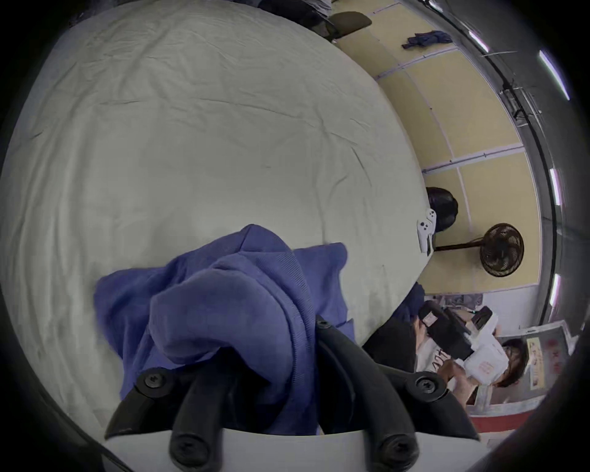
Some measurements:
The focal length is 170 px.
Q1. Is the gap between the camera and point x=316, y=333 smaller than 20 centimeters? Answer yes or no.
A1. yes

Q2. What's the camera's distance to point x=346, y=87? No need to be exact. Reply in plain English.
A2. From where the picture was taken, point x=346, y=87 is about 40 centimeters away.

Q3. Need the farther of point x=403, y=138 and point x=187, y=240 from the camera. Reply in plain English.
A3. Seen from the camera, of point x=403, y=138 and point x=187, y=240 the further one is point x=403, y=138.

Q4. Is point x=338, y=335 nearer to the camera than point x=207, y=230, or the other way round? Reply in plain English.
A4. Point x=207, y=230 and point x=338, y=335 differ in depth, and the closer of them is point x=338, y=335.

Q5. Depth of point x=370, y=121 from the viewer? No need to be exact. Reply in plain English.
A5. The camera is separated from point x=370, y=121 by 44 centimeters.

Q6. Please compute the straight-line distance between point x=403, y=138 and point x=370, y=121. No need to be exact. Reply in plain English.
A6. The Euclidean distance from point x=403, y=138 to point x=370, y=121 measures 45 centimeters.

